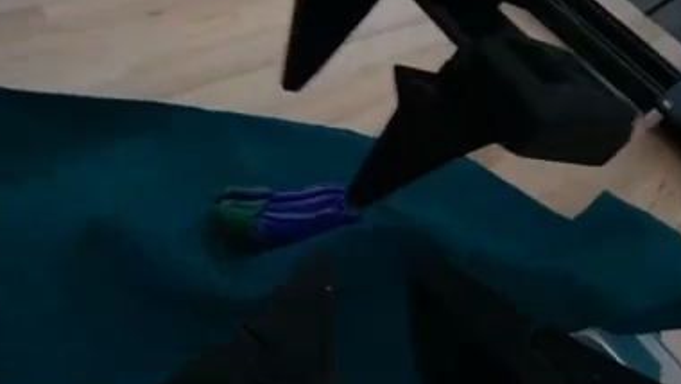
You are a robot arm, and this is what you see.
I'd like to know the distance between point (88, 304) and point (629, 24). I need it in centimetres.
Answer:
Approx. 61.4 cm
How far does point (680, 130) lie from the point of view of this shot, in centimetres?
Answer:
Approx. 50.2 cm
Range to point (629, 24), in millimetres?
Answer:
Approx. 629 mm
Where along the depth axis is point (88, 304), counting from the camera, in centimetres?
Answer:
Approx. 23.5 cm
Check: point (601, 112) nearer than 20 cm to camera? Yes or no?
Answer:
Yes
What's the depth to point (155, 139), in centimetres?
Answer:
Approx. 29.9 cm
